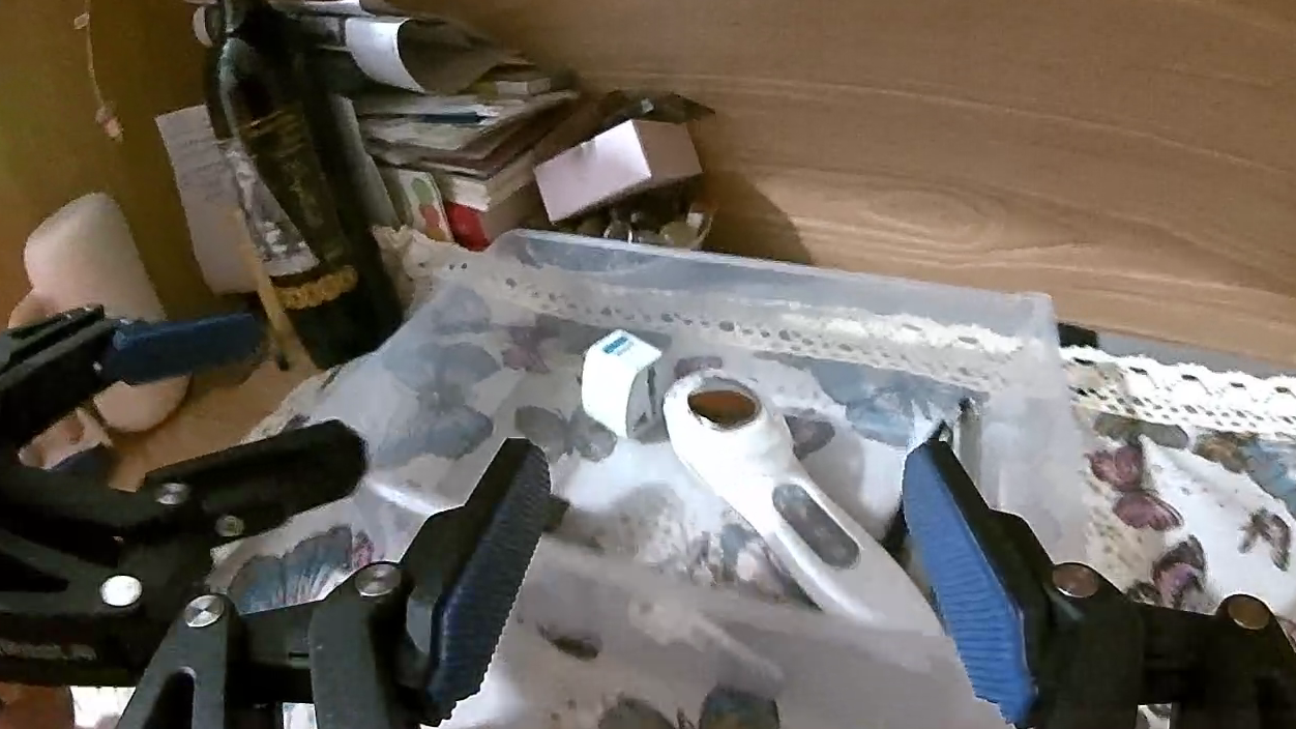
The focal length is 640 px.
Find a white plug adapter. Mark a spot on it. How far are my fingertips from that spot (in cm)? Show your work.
Where the fingertips would meet: pixel (729, 470), depth ≈ 12.9 cm
White plug adapter: pixel (619, 381), depth ≈ 27.1 cm
Ahead = object depth − fingertip depth = 27.1 − 12.9 = 14.2 cm
Right of the fingertips ≈ -4.6 cm
Down from the fingertips ≈ 0.1 cm
Total distance = √(ahead² + right² + down²) = √(14.2² + (-4.6)² + 0.1²) = 14.9 cm
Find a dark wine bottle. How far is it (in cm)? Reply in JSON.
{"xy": [291, 169], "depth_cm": 27.6}
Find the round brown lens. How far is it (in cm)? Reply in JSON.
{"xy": [724, 406], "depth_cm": 25.2}
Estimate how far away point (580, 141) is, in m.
0.337
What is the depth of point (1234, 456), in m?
0.240
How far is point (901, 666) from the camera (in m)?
0.189
